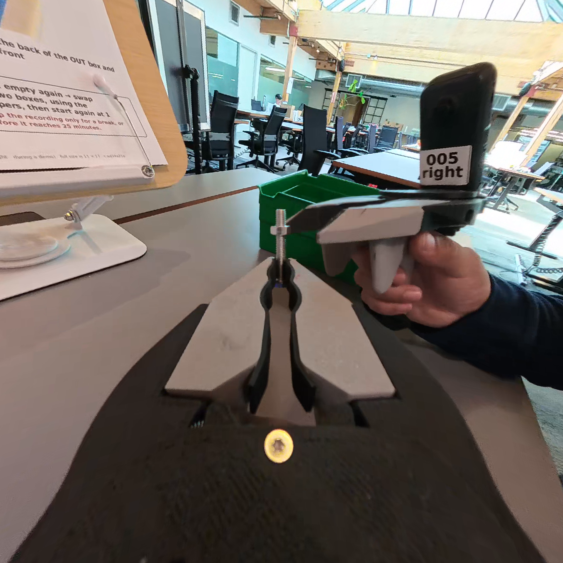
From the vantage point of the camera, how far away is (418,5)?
4.921 metres

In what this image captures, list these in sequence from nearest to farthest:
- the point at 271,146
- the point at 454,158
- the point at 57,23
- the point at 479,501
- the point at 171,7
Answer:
the point at 479,501 < the point at 454,158 < the point at 57,23 < the point at 171,7 < the point at 271,146

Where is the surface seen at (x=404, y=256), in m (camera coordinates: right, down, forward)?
(0.091, -0.019, 0.175)

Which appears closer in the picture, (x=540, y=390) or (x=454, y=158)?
(x=454, y=158)

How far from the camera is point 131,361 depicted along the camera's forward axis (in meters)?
0.202

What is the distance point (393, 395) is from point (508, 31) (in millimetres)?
7611

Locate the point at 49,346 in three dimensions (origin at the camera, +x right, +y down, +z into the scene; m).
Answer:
(-0.198, 0.055, 0.201)

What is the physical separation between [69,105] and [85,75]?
0.127 feet

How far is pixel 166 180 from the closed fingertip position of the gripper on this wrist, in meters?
0.223

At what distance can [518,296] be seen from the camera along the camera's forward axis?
0.723ft

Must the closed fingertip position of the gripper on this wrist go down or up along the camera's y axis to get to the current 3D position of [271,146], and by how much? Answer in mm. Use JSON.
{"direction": "up", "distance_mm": 2193}

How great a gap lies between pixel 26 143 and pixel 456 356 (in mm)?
451

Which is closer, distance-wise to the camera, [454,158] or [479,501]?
[479,501]

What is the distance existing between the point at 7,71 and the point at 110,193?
10.2cm

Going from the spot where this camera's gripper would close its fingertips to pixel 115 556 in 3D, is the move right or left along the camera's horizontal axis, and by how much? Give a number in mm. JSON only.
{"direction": "left", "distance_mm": 25}

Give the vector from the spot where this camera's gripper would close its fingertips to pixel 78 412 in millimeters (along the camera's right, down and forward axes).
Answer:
(-142, 107, 13)

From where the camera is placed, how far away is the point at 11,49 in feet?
0.614

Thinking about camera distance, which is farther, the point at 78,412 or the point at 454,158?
the point at 454,158

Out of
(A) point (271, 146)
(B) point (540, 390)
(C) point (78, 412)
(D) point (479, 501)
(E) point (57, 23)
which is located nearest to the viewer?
(D) point (479, 501)

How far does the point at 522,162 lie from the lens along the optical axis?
4.894m

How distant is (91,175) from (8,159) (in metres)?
0.049

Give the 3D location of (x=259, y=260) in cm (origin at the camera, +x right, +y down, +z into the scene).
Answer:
(-3.5, -3.3, 37.1)

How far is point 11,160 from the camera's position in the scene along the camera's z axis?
0.181 meters

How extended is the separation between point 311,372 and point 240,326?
0.099ft

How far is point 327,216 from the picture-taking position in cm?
15.8

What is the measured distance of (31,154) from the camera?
191mm

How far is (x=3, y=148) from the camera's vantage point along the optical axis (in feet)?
0.587
